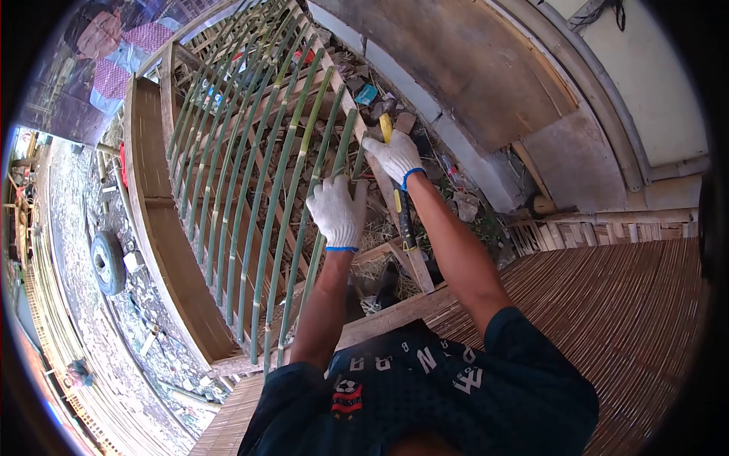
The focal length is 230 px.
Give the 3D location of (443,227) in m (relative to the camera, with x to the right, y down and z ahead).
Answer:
(0.131, 0.005, 0.359)

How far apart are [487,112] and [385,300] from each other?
3.465 ft

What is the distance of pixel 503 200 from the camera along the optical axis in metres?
1.026

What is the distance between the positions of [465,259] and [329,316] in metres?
0.244

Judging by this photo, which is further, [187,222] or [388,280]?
[388,280]

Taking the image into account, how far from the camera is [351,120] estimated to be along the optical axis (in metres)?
0.472

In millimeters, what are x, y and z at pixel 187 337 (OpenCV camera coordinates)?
(-536, 349, 505)

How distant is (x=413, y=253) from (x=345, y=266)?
0.520 feet

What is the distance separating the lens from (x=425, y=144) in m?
1.249

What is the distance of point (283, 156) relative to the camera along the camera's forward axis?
0.474 meters

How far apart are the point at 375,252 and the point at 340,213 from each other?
875mm

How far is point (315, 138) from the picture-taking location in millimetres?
1248

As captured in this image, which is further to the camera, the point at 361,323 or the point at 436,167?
the point at 436,167

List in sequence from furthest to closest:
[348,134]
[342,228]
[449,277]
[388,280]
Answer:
[388,280], [348,134], [342,228], [449,277]

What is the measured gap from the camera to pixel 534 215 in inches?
36.69

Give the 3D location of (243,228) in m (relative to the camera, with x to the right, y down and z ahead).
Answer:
(-0.780, 0.026, 1.414)

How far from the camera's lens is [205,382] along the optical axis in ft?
4.146

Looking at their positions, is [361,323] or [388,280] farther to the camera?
[388,280]

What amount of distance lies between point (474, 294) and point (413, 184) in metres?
0.206

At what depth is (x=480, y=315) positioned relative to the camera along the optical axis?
0.289 meters

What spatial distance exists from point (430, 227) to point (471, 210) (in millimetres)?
950

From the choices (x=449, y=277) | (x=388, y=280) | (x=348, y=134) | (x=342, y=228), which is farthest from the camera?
(x=388, y=280)

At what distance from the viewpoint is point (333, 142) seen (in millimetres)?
1271
